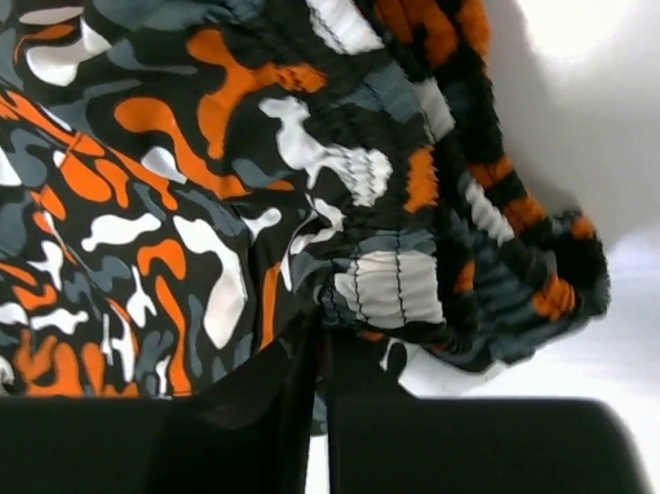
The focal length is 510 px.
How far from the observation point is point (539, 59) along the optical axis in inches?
4.62

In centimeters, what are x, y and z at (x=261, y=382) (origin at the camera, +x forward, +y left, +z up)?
(8.6, 1.2, -2.3)

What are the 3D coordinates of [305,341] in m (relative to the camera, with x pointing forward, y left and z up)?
(0.110, 0.005, -0.021)

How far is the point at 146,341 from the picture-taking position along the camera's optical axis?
0.27m

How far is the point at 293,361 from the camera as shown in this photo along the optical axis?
9.7 cm

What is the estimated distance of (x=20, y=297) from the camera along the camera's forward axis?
1.167ft

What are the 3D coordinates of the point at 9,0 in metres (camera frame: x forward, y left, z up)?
(0.180, 0.117, 0.090)

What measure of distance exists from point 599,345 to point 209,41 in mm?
138

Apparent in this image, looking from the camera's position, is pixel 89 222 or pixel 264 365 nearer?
pixel 264 365

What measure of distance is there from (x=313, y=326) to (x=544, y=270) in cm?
5.7

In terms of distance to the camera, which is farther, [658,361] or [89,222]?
[89,222]

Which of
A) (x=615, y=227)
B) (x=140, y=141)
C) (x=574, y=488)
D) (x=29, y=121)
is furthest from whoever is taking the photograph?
(x=29, y=121)

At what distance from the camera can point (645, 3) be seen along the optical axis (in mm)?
101

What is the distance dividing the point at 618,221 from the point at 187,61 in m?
0.12

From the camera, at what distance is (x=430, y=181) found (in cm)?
10.6

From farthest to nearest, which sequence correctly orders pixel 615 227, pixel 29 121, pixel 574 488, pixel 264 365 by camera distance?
1. pixel 29 121
2. pixel 615 227
3. pixel 264 365
4. pixel 574 488

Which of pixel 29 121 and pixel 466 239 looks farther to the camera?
pixel 29 121

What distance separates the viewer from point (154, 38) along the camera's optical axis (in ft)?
0.42

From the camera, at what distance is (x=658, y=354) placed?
5.37 inches

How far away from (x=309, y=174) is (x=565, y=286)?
0.07 metres

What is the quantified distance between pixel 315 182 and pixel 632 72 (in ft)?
0.25

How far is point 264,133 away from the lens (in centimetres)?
13.5

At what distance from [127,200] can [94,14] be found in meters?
0.12
